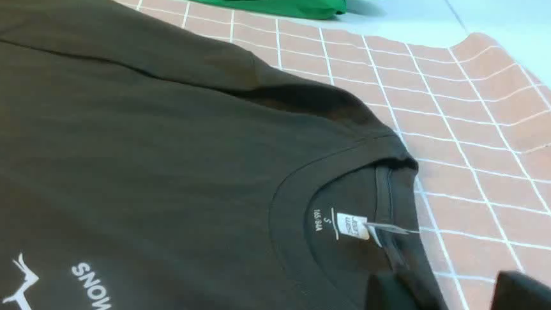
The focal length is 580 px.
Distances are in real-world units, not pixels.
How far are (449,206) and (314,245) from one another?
0.116 metres

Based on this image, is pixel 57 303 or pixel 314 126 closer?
pixel 57 303

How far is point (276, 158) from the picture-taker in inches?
15.52

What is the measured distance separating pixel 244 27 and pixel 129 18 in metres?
0.124

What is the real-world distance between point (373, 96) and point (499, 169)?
0.120 meters

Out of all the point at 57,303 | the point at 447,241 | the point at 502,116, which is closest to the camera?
the point at 57,303

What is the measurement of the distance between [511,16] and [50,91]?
61.8cm

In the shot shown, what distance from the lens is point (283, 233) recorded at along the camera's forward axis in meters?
0.333

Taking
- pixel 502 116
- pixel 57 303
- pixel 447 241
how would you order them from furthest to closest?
pixel 502 116, pixel 447 241, pixel 57 303

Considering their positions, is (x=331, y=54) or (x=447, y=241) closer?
(x=447, y=241)

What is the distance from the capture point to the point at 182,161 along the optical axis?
0.371m

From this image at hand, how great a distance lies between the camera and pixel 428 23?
0.701 meters

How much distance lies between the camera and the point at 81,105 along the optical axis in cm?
40.0

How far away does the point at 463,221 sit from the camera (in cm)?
38.4

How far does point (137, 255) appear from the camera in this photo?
0.296 metres

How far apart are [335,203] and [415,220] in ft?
0.165

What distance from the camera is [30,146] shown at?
0.352 meters

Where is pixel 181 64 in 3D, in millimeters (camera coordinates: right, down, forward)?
(-77, -74, 470)

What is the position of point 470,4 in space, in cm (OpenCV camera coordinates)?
(25.8, -20.0, 79.6)

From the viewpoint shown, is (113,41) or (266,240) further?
(113,41)

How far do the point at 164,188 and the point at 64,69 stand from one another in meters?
0.159

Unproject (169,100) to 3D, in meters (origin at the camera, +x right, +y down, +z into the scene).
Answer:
(-0.079, -0.041, 0.429)

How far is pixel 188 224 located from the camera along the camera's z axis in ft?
1.064
